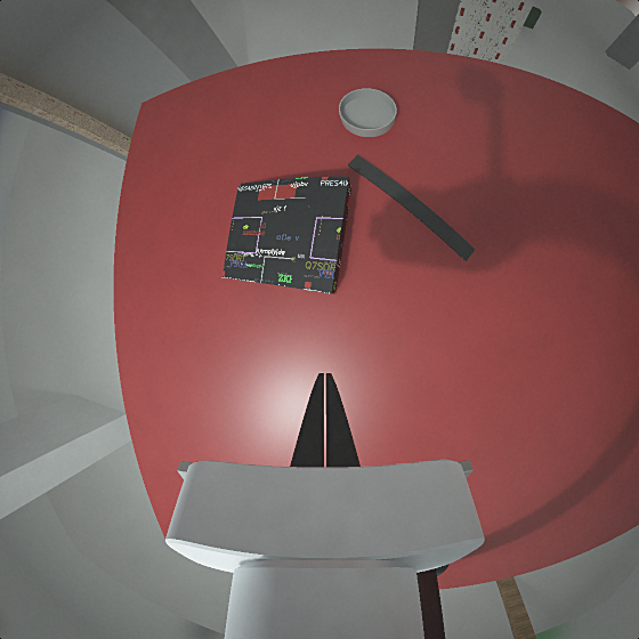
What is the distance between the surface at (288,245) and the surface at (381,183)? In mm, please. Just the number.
131
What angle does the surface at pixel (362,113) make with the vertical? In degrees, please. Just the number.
90
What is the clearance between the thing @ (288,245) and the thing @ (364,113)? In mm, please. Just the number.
75
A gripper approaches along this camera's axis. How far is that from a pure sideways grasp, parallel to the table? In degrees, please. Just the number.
79
